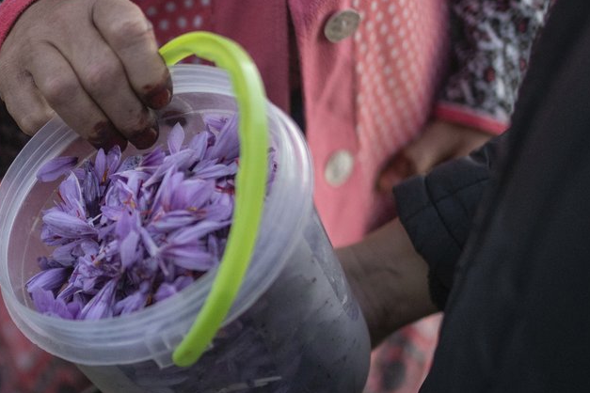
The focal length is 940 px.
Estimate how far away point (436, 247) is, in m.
0.76
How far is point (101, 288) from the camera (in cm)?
62.6
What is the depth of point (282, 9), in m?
0.80
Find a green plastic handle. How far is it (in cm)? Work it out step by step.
Location: (244, 181)
Endpoints: (190, 365), (232, 40)
Apparent size = sqrt((232 - 190)^2 + (365 - 40)^2) = 328 px
Physical size ≈ 19.0 cm
Depth = focal length * physical size / apparent size = 940 * 19.0 / 328 = 54.5 cm
